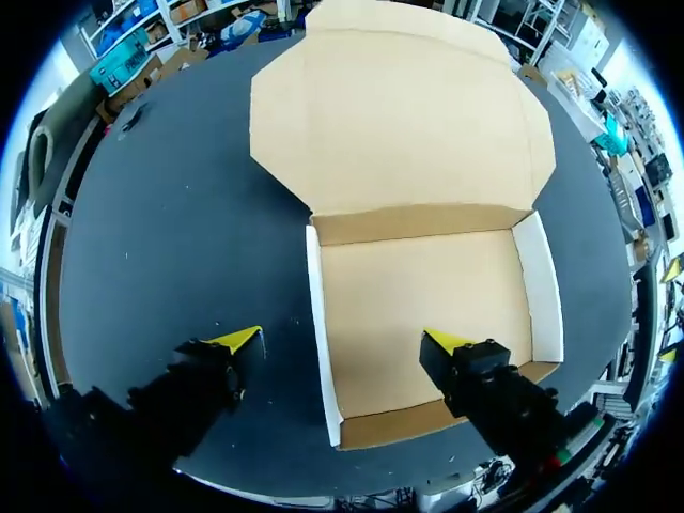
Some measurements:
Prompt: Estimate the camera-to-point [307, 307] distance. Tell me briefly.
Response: 0.158 m from the camera.

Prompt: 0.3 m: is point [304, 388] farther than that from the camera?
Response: no

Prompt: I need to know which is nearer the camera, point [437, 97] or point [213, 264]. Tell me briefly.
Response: Looks like point [437, 97].

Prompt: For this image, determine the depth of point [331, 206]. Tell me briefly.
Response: Looks like 0.134 m.

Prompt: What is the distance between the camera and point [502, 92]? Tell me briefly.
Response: Its depth is about 0.116 m.

